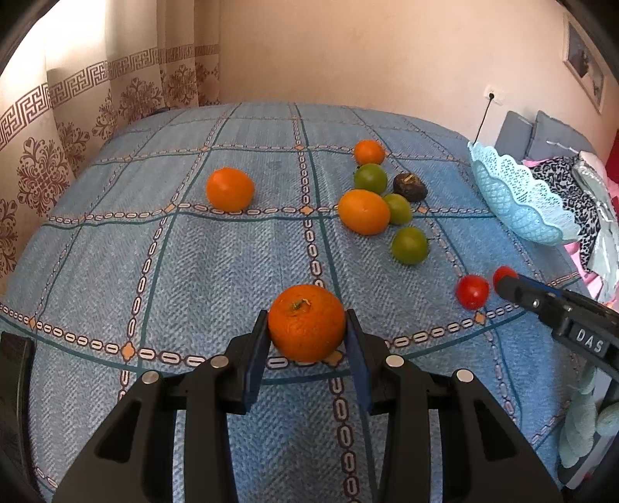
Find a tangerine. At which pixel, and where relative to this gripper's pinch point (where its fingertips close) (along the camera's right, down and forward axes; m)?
(306, 322), offset (0.000, -0.007, -0.032)

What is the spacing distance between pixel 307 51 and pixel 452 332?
1188mm

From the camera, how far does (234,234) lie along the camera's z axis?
18.3 centimetres

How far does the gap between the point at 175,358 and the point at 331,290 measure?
11.0 cm

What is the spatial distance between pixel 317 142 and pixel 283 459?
342 millimetres

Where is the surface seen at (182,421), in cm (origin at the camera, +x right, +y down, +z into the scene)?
(-6.3, 8.4, 8.7)

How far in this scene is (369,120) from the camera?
1.362ft

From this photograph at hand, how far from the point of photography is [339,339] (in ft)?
0.342

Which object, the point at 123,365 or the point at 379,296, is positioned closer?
the point at 123,365

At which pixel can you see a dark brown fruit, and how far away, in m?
(410,188), 0.227 m

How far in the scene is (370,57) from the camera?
0.808 metres

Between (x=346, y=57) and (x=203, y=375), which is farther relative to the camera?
(x=346, y=57)

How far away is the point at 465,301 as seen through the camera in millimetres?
151

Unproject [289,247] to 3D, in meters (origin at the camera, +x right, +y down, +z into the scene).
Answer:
(-0.013, -0.007, 0.181)

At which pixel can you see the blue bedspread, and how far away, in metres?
(116,252), 0.154 metres

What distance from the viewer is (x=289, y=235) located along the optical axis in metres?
0.189

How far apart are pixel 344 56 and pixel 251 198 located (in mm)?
1095

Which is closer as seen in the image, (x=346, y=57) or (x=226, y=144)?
(x=226, y=144)

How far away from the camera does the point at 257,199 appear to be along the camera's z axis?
215mm

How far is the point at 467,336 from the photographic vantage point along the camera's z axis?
0.141 meters
